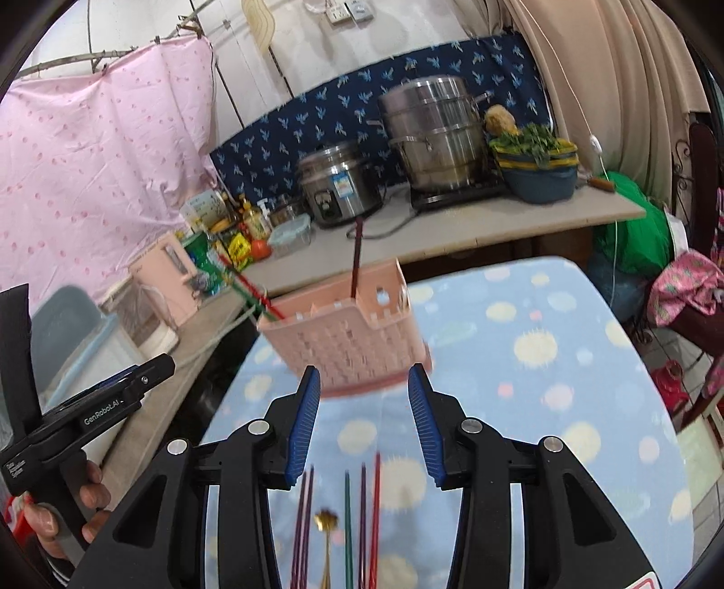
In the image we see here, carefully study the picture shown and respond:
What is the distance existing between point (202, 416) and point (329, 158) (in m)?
0.823

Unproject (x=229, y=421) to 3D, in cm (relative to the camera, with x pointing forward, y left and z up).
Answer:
(41.6, 23.4, -20.2)

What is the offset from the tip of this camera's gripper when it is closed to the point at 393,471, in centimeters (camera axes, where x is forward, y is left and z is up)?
(13.6, -3.1, -14.5)

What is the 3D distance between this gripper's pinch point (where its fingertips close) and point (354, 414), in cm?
24.7

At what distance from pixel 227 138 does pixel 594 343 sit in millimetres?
1525

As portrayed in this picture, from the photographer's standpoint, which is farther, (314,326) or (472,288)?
(472,288)

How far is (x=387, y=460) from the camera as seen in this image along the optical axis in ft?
0.919

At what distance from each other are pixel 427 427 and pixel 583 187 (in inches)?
34.68

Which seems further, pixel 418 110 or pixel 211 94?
pixel 211 94

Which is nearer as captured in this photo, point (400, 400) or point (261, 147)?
point (400, 400)

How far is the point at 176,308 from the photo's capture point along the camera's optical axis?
0.672m

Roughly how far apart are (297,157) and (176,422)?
106.5 cm

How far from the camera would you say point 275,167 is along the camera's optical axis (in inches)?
42.76

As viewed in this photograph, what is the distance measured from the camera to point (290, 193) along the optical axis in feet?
3.891

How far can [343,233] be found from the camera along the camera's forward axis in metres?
0.844

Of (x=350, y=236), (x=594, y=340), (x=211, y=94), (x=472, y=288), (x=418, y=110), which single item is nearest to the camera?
(x=594, y=340)

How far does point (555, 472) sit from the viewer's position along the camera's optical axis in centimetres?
5.2

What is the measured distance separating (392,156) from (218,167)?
2.678 feet

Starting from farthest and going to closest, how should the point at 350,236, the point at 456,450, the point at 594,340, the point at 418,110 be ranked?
the point at 350,236 → the point at 418,110 → the point at 594,340 → the point at 456,450

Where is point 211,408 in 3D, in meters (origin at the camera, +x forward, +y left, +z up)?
(0.615, 0.397, -0.271)

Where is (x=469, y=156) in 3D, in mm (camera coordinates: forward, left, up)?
(638, -283, 395)

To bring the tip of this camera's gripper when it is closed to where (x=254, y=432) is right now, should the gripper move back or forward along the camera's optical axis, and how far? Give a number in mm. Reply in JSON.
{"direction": "back", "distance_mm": 57}

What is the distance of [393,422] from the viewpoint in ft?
1.044

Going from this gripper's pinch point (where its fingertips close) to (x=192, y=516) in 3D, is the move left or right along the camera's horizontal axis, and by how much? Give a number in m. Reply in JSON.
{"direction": "left", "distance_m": 0.046}

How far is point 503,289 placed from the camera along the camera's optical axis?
432 mm

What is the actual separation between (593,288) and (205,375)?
2.900 ft

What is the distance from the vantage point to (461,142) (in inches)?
23.99
